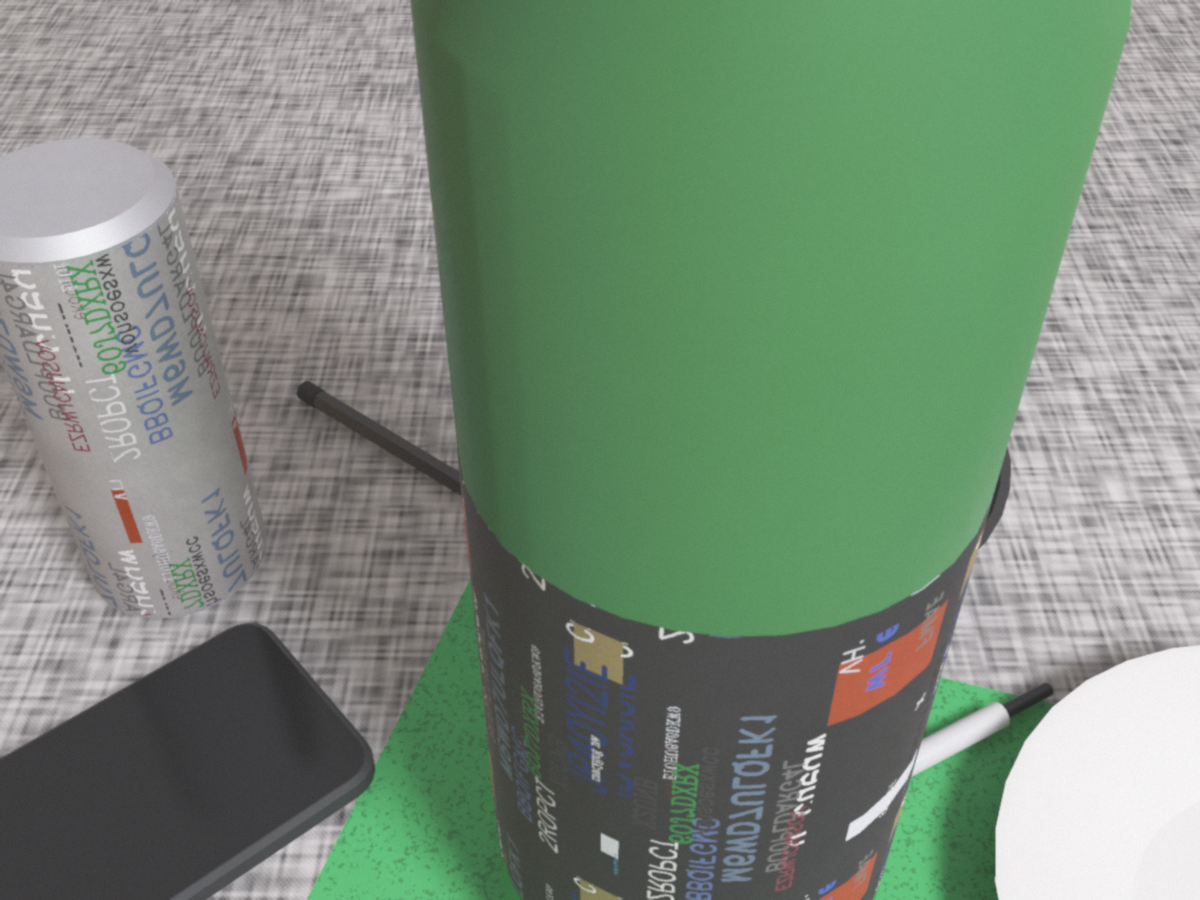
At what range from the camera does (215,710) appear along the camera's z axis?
34.9 centimetres

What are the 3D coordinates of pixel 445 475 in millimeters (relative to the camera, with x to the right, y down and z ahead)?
(-50, 8, 420)

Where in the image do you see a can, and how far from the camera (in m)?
(124, 376), 0.320 m

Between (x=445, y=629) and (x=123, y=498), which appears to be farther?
(x=445, y=629)

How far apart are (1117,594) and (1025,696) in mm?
58

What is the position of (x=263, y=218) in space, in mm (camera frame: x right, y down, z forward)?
(-141, -97, 542)

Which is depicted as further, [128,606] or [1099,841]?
[128,606]

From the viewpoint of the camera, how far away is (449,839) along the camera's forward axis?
1.083ft

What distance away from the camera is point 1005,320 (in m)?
0.158

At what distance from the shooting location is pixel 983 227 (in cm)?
14.2

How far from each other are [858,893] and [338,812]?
0.473 ft

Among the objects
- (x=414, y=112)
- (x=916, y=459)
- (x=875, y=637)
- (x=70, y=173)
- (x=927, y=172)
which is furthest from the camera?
(x=414, y=112)

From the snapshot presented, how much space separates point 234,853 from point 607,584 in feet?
0.603

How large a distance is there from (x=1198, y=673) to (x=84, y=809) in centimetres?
29.4

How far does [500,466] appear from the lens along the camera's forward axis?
0.182 meters

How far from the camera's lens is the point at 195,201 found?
1.812ft

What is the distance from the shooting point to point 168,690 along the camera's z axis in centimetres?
35.4

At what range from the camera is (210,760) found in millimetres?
338

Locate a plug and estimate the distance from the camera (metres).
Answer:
(975, 727), 0.347 metres
